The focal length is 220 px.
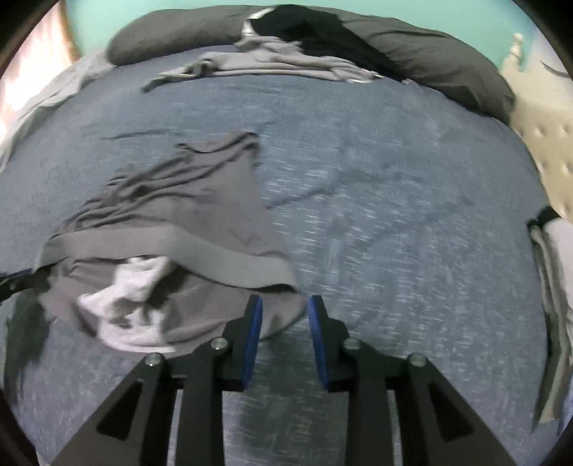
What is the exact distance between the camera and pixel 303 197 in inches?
8.59

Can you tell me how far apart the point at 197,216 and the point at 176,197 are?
33mm

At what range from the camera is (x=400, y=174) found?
246 millimetres

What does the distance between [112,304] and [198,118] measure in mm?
293

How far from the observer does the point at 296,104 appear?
1.051 ft

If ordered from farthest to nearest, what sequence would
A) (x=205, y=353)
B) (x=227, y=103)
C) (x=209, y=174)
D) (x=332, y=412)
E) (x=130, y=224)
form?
(x=227, y=103), (x=209, y=174), (x=130, y=224), (x=332, y=412), (x=205, y=353)

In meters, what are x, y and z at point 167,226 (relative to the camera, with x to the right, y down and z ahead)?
(-0.105, -0.017, 0.178)

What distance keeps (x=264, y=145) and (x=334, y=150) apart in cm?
8.9

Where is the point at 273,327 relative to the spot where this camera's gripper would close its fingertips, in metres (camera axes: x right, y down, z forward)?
(-0.010, 0.026, 0.031)

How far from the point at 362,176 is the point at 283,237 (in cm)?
12.6

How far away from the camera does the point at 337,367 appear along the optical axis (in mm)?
66

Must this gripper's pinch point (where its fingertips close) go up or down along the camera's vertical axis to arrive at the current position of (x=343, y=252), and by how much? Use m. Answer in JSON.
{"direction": "up", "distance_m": 0.030}

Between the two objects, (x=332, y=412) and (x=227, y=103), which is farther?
(x=227, y=103)

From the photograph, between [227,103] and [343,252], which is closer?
[343,252]

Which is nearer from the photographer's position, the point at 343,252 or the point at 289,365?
the point at 289,365

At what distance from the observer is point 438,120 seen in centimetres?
35.7

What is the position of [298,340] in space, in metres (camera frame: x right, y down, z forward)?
(0.011, 0.072, 0.158)

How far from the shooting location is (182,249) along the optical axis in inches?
6.73

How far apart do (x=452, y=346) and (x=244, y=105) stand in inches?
17.21

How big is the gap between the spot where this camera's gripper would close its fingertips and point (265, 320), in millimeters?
42

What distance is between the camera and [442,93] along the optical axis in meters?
0.471

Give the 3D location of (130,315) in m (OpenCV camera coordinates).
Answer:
(-0.132, 0.060, 0.148)

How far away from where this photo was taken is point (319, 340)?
0.083 m

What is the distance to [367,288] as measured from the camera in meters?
0.180

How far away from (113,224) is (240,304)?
16.6cm

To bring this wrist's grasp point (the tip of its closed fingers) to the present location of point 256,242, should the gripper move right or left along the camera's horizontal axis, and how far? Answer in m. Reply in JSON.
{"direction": "left", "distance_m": 0.025}

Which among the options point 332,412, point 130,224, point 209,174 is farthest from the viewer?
point 209,174
